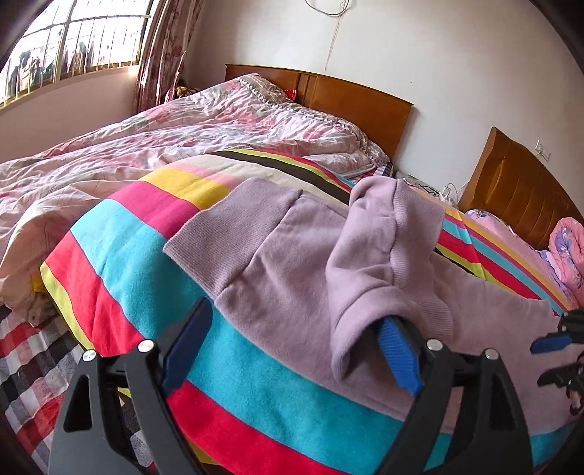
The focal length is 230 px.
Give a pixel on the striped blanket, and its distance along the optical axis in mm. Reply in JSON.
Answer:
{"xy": [145, 255], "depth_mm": 144}

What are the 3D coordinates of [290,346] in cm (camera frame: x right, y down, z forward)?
(-0.1, 6.6, 13.0)

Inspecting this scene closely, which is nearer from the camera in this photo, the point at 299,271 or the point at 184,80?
the point at 299,271

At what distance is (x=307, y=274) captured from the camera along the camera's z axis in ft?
0.532

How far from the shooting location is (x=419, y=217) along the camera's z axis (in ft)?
0.547

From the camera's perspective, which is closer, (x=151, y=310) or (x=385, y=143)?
(x=151, y=310)

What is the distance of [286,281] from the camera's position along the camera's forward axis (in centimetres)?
15.8

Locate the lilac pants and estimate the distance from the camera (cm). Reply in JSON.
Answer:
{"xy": [292, 263], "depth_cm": 16.6}

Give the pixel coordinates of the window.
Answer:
(73, 40)

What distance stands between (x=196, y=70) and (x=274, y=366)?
246.9cm

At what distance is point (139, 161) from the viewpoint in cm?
44.9

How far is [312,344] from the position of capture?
0.131m

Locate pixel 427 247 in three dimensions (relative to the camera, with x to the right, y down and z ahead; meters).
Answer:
(0.112, 0.006, 0.161)

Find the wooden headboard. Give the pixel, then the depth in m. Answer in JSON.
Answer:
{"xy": [365, 106], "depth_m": 1.289}

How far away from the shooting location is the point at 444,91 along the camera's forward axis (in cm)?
101.0

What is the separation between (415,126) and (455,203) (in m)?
0.604

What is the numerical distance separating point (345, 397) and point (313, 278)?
8.7 cm

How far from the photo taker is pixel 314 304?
150mm

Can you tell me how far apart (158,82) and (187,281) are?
193.0 cm

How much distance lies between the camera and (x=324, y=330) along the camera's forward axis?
0.138 meters

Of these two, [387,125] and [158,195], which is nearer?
[158,195]
